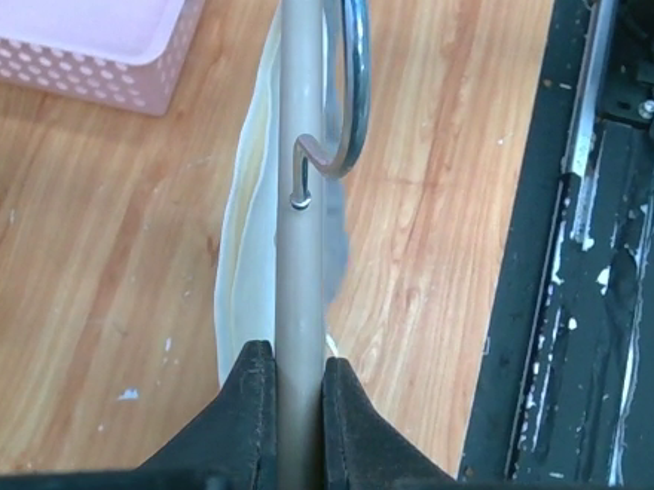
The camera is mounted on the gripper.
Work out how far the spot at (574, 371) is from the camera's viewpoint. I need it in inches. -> The estimated depth of the spot at (574, 371) from the camera is 17.3 inches.
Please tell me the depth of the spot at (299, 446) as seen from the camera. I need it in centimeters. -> The camera is separated from the spot at (299, 446) by 11.3 centimeters.
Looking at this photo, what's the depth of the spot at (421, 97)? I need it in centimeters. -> Along the camera's viewing axis, the spot at (421, 97) is 50.8 centimeters out.
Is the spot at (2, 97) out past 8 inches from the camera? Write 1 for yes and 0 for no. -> 1
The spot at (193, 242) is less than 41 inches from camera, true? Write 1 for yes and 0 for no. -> 1
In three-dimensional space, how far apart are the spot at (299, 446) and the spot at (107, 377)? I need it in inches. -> In the real scene, the spot at (299, 446) and the spot at (107, 377) are separated by 13.7 inches, point to point.
